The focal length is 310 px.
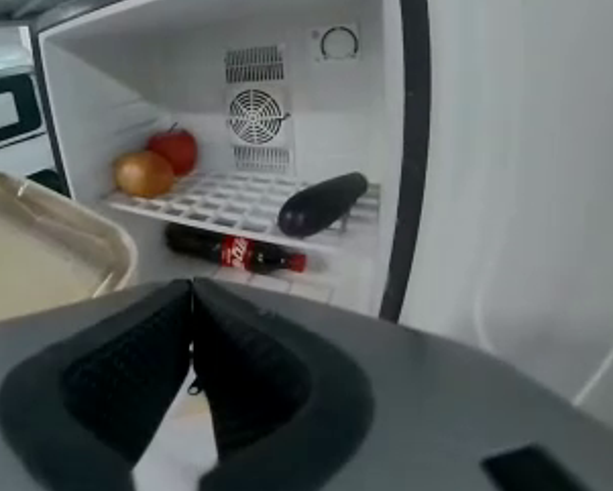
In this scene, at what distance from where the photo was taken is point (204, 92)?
1.317 ft

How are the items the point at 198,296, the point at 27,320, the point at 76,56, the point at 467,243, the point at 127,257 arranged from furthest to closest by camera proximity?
the point at 76,56
the point at 127,257
the point at 467,243
the point at 198,296
the point at 27,320

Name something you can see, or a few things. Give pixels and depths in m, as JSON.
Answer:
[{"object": "container", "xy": [21, 247], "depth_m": 0.145}, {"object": "dark eggplant", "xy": [324, 204], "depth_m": 0.307}, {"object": "red apple", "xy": [176, 149], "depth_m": 0.401}, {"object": "cola bottle", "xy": [235, 251], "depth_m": 0.488}]

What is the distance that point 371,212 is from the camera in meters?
0.349

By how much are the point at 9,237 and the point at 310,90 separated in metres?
0.369

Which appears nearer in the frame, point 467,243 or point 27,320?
point 27,320

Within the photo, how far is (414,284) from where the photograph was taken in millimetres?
160

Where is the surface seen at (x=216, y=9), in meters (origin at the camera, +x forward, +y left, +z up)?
(0.232, 0.074, 0.227)

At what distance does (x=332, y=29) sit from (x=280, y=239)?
10.14 inches

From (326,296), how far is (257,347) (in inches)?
15.66

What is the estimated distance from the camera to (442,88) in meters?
0.107

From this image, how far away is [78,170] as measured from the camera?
312 mm

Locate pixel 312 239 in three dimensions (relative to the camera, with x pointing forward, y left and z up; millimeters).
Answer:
(311, -6, 6)

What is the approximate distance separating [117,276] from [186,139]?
313 mm

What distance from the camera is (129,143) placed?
0.383 metres

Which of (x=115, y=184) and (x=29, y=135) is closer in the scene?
(x=115, y=184)

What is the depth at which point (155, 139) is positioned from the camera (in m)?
0.401

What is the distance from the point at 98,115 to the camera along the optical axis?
31.3cm
